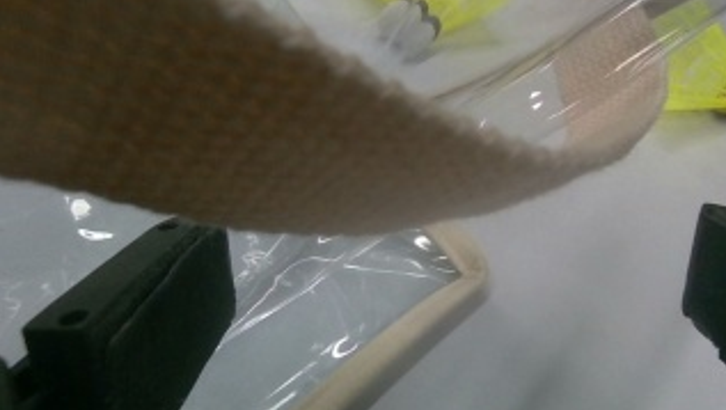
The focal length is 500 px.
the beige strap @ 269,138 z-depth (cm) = 4.3
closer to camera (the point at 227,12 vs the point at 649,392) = point at 227,12
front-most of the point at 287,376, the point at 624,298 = point at 287,376
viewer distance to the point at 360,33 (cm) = 30.2
